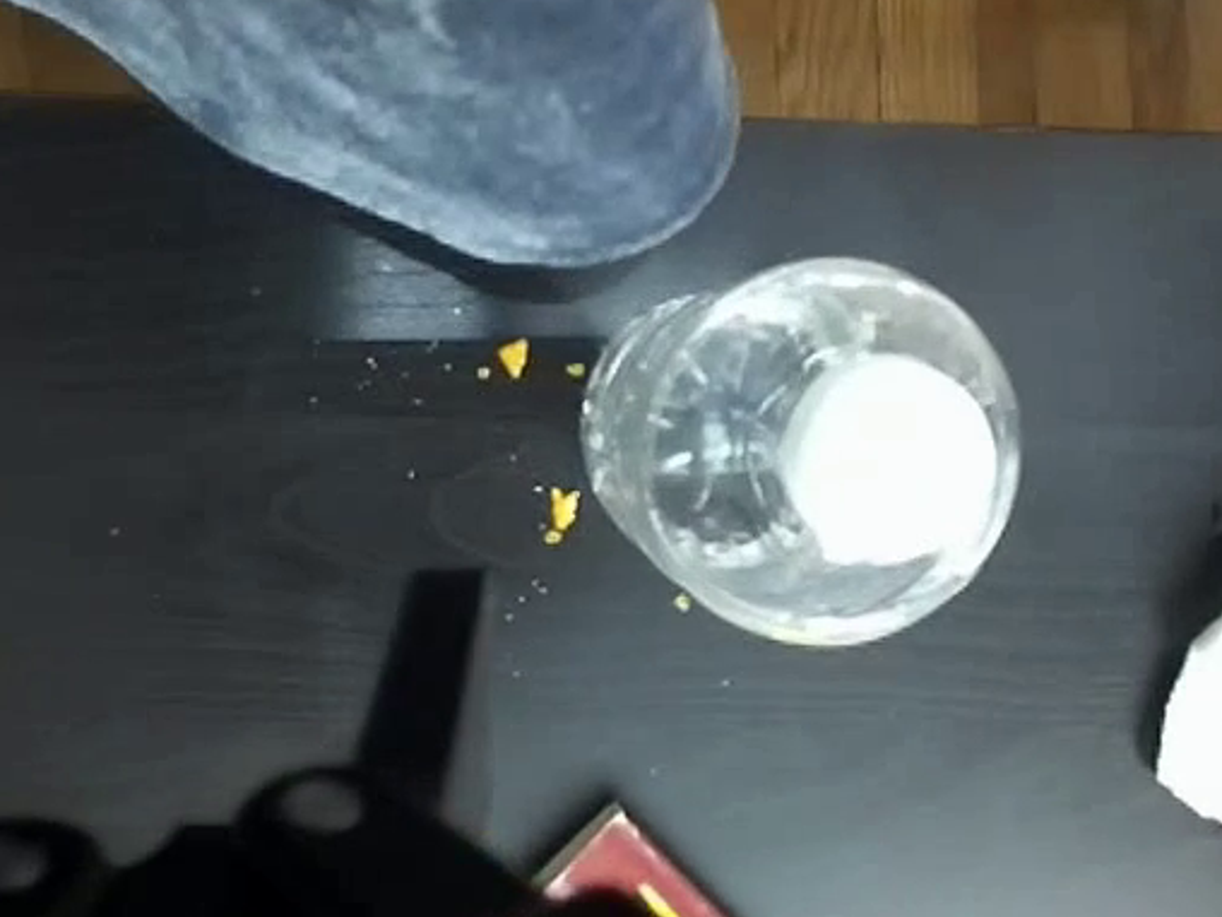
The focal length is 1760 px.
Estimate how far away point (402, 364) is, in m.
0.446
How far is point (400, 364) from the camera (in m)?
0.446
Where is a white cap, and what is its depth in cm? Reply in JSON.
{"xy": [891, 472], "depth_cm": 25.3}
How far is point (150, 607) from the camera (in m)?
0.443
